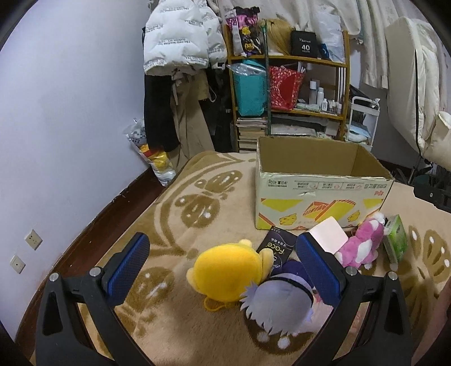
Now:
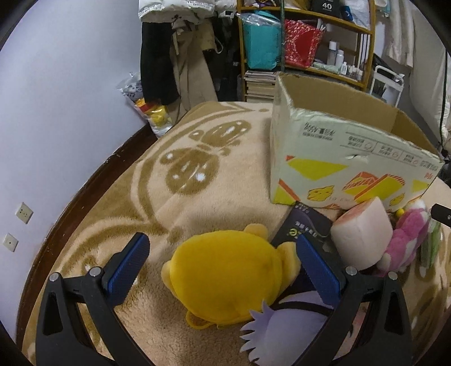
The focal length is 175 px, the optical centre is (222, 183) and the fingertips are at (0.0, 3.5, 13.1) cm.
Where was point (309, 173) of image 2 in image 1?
[277, 207]
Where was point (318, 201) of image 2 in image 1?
[288, 225]
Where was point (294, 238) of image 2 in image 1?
[270, 248]
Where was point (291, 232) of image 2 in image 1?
[268, 245]
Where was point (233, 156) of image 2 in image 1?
[229, 199]
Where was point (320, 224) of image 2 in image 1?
[288, 239]
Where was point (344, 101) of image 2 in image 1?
[309, 150]
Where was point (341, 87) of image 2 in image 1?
[306, 139]
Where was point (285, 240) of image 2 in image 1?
[263, 247]
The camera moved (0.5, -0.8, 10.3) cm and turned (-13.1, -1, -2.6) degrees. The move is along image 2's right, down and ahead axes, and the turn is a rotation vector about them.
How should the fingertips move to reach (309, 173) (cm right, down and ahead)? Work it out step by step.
In image 1: (277, 207)
Lens distortion: too large to triangulate
Depth by eye ≈ 14.8 cm
Right of the camera ≈ 8.1 cm
Down from the camera ≈ -1.0 cm
Offset = (right, down, depth) − fingertips = (8.1, -1.0, 14.8) − (0.0, 3.5, 13.1) = (8.1, -4.5, 1.7) cm
Between the fingers? no
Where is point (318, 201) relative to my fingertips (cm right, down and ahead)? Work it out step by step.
In image 1: (288, 225)
Lens distortion: too large to triangulate
Depth by eye ≈ 17.4 cm
Right of the camera ≈ 10.7 cm
Down from the camera ≈ 2.0 cm
Offset = (right, down, depth) − fingertips = (10.7, 2.0, 17.4) − (0.0, 3.5, 13.1) = (10.7, -1.5, 4.3) cm
Between the fingers? no
